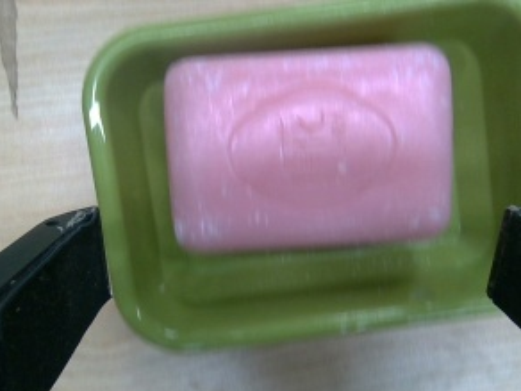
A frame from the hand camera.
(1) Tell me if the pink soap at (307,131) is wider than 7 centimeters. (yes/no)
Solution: No
